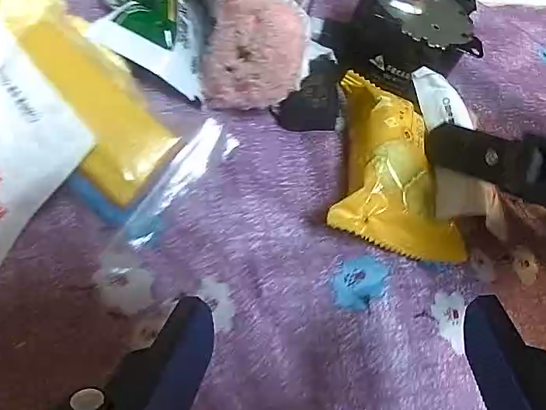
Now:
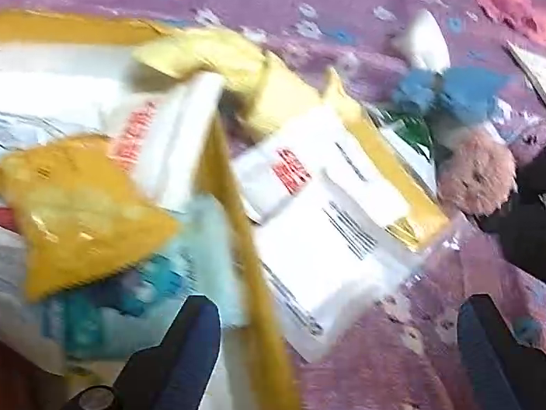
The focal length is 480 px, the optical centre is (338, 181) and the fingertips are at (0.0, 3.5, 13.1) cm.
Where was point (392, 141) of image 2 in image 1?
[105, 37]
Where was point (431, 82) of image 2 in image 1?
out of view
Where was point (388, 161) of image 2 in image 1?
[81, 71]
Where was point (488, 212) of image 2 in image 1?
[277, 100]
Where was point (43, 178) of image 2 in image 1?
out of view
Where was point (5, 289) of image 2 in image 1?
out of view
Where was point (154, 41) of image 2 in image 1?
out of view
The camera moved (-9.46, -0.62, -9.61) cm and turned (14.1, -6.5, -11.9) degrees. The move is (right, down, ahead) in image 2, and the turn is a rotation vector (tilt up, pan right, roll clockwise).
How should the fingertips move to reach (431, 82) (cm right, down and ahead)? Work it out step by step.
Same point in image 1: out of view, so can't triangulate
Estimated depth ~ 30.5 cm
Right of the camera ~ 6.1 cm
Down from the camera ~ -6.4 cm
Offset = (right, down, depth) - fingertips = (6.1, -6.4, 30.5) - (0.0, 3.5, 13.1) = (6.1, -9.9, 17.4) cm
Would closing now pinch that exact spot? no
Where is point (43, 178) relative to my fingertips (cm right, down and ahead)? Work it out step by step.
Same point in image 1: out of view, so can't triangulate
Estimated depth ~ 15.0 cm
Right of the camera ~ -10.6 cm
Down from the camera ~ -0.1 cm
Offset = (right, down, depth) - fingertips = (-10.6, -0.1, 15.0) - (0.0, 3.5, 13.1) = (-10.6, -3.6, 1.9) cm
Would closing now pinch that exact spot? no
